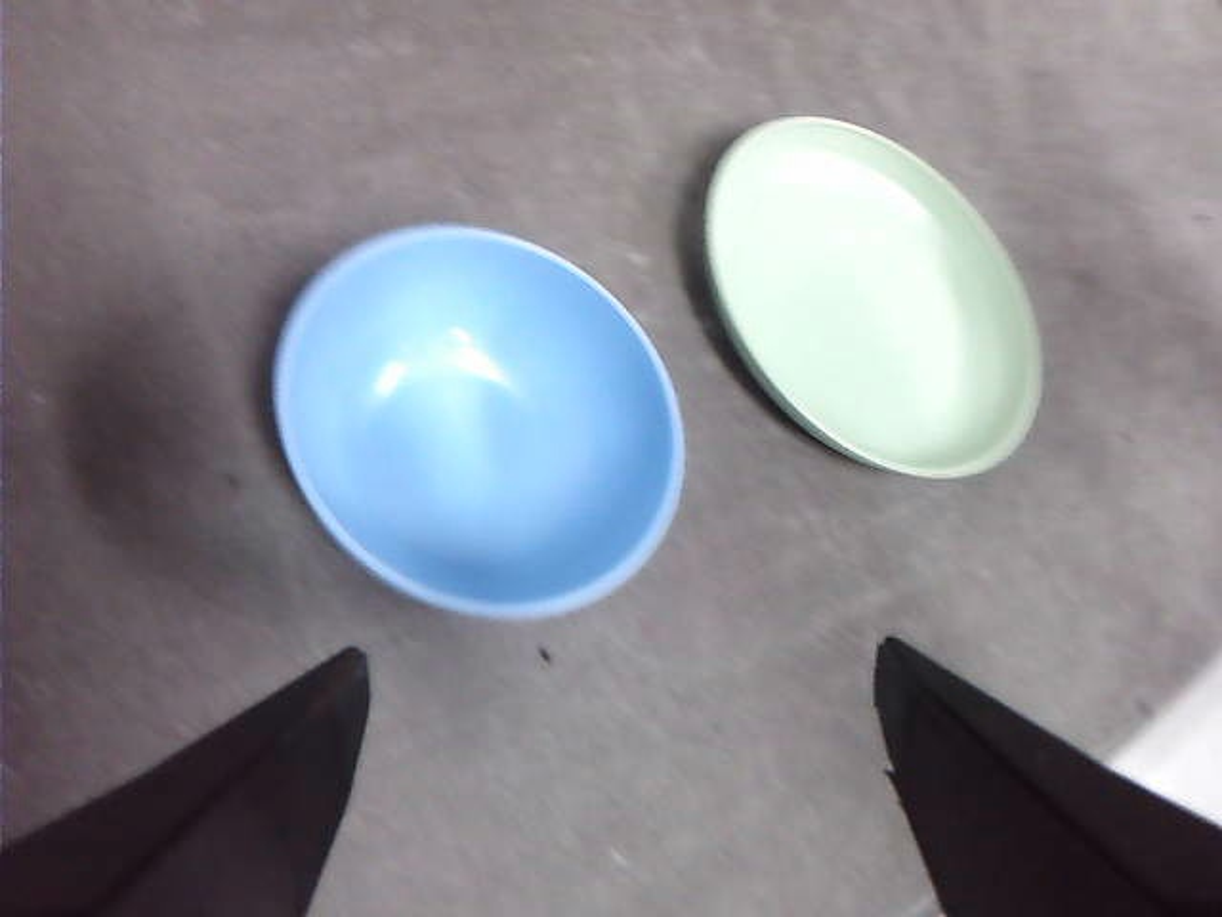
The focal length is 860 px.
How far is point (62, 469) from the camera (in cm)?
27.8
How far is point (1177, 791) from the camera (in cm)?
43.8
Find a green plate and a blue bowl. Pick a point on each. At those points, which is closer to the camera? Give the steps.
Green plate: at (871, 297), depth ≈ 46.4 cm
Blue bowl: at (478, 409), depth ≈ 33.8 cm
Depths: 33.8 < 46.4
Closer to the camera: blue bowl
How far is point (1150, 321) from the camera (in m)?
0.579
